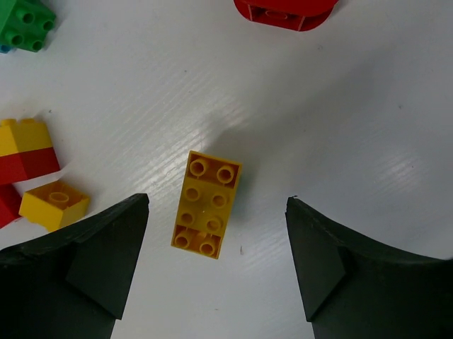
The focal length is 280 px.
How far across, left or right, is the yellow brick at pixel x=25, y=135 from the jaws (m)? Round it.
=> left 0.14m
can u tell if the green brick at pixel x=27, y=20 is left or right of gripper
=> left
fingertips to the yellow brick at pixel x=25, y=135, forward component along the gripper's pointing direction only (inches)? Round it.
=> around 2in
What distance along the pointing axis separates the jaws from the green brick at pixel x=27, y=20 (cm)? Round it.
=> around 10cm
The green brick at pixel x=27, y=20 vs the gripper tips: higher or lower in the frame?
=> higher
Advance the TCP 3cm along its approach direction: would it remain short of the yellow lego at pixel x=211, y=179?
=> no
